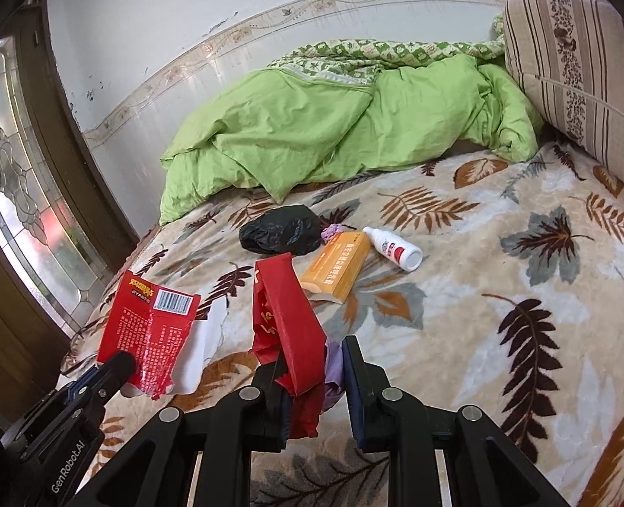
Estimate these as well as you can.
Checking the point at (128, 198) against the point at (158, 280), the farther from the camera turns out to be the point at (128, 198).
The distance between the lens and the point at (506, 239) is 264 mm.
Of the two, the point at (309, 150) and the point at (298, 420), the farther is the point at (309, 150).
Judging by eye, the point at (216, 206) is 675 mm from the camera.
